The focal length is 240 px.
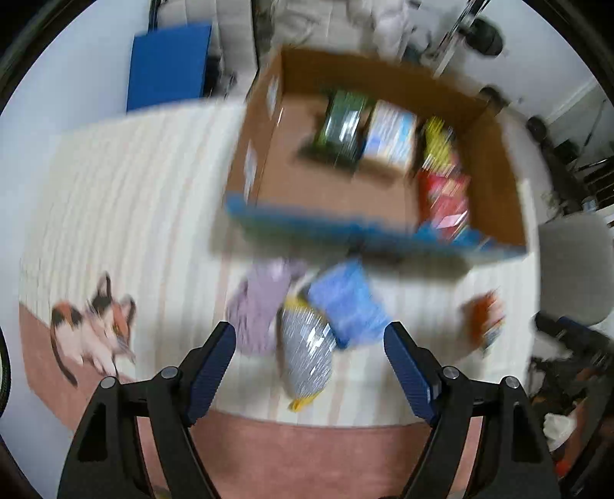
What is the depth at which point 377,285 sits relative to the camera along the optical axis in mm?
266

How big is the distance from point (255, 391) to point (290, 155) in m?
0.297

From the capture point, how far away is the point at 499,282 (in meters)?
0.282

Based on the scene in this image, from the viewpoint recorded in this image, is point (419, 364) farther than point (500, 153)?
No

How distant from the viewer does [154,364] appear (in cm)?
23.7

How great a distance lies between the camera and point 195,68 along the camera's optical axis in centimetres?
51.7

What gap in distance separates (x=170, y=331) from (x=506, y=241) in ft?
1.399

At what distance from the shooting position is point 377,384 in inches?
9.71

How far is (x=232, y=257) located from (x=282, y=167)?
13.0 cm

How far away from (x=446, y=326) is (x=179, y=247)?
0.357 m

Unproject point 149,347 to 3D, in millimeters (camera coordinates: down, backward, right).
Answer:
(118, -240, -209)

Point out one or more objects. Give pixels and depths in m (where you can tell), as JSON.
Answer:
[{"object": "open cardboard box", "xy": [499, 161], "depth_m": 0.222}, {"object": "grey chair", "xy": [571, 268]}, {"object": "blue board", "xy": [168, 65]}, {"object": "grey-and-yellow packet", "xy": [307, 352], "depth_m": 0.233}, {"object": "cloth", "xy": [134, 211], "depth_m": 0.268}, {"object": "blue pack", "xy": [345, 303]}]

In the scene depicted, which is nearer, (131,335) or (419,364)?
(419,364)

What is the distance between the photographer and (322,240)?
0.261m

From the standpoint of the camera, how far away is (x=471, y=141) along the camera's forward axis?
277 millimetres

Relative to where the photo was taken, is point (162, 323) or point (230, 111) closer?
point (162, 323)

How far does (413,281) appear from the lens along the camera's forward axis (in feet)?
0.884

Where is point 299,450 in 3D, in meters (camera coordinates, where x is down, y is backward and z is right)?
(0.251, -0.232, -0.014)
